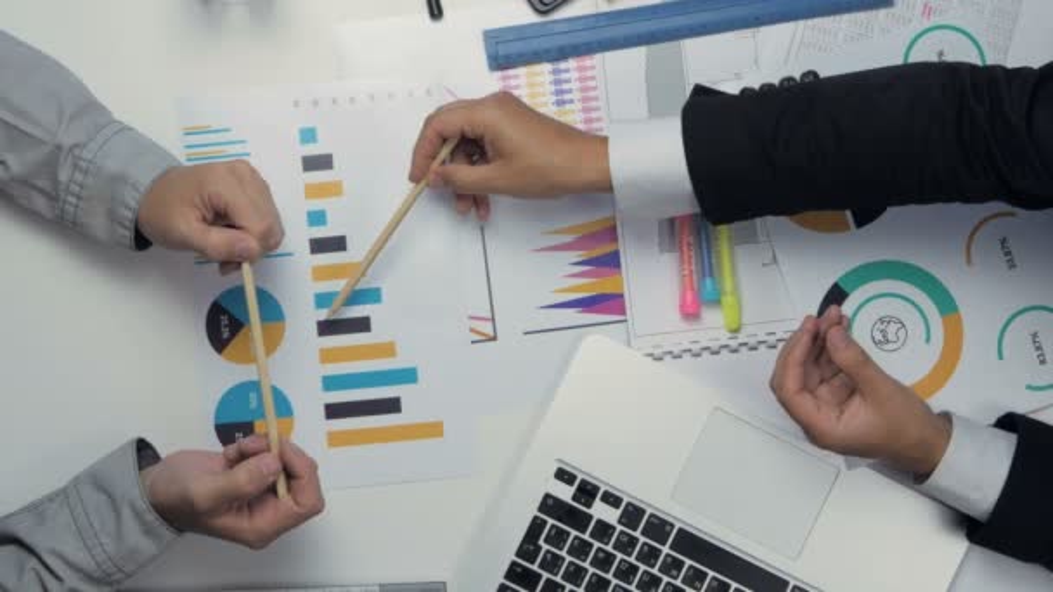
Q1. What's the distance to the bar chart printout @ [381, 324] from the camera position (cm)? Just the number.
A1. 114.4

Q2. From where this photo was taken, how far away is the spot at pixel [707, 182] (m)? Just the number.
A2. 1.073

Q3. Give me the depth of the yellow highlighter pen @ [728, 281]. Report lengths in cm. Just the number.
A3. 112.7

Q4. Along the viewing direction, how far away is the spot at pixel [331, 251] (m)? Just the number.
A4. 1.149

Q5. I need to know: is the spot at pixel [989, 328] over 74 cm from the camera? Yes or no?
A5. Yes

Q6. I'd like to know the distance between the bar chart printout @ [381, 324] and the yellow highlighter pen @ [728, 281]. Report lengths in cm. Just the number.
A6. 25.7

